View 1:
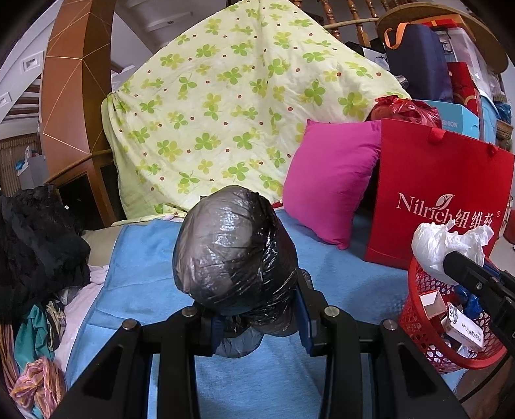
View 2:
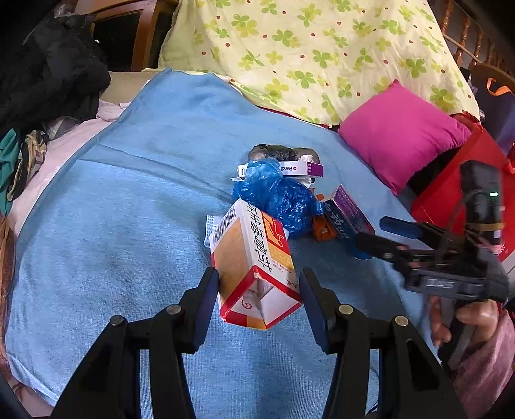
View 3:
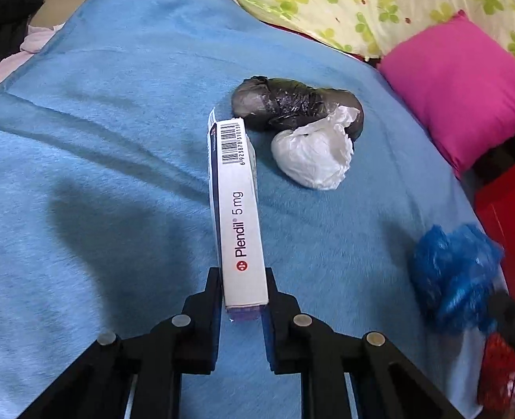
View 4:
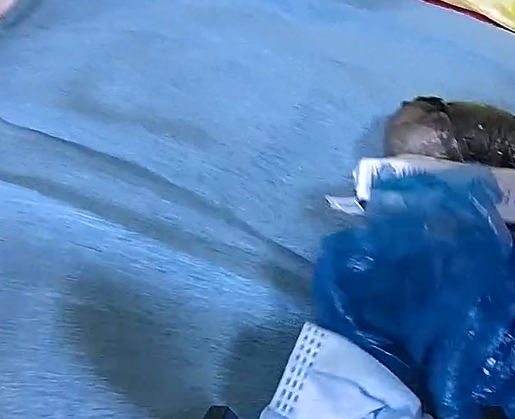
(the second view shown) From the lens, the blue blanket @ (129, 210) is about 7.8 inches away.
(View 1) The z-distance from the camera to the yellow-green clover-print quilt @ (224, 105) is 36.5 inches.
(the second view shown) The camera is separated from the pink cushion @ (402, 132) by 15.8 inches.
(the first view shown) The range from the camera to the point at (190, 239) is 2.8 inches.
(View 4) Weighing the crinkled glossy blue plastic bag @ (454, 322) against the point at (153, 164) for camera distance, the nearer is the crinkled glossy blue plastic bag @ (454, 322).
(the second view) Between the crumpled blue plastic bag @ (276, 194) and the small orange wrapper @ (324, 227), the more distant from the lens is the small orange wrapper.
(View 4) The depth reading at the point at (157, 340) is 5.8 inches.
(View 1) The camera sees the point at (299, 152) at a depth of 26.5 inches.
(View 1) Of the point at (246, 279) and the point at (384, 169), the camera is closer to the point at (246, 279).
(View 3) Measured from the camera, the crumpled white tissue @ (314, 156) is 5.9 inches away.
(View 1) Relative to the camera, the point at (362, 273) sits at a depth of 15.6 inches.
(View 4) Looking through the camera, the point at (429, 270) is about 4.6 inches away.
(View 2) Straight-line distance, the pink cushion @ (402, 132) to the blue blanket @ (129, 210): 25.4 inches.
